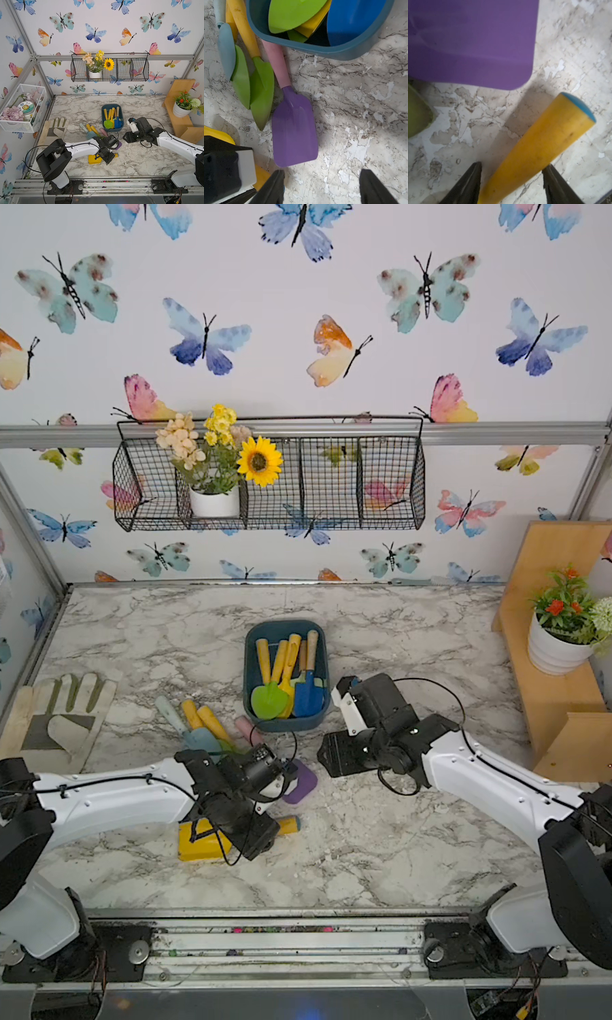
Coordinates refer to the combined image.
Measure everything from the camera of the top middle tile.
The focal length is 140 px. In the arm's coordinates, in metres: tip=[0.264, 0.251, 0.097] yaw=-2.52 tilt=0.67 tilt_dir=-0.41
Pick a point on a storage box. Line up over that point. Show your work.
Storage box: pixel (333, 51)
Spot straight below the gripper: (346, 149)
Offset right in the picture ≈ 0.004 m
Offset up in the picture ≈ 0.091 m
Picture right, in the arm's axes = (cos(yaw), sin(yaw)) = (cos(-2.52), sin(-2.52)) = (-0.813, -0.582)
Picture up, in the arm's axes = (-sin(yaw), cos(yaw)) = (0.582, -0.813)
Move = offset right × picture right + offset up × picture up = 0.004 × (-0.813, -0.582) + 0.091 × (0.582, -0.813) = (0.050, -0.076) m
New position = tip + move = (0.264, 0.251) + (0.050, -0.076) = (0.314, 0.175) m
Distance to move = √(0.050² + (-0.076)²) = 0.091 m
Lined up already (within 0.02 m)? 0.091 ≥ 0.02, so no
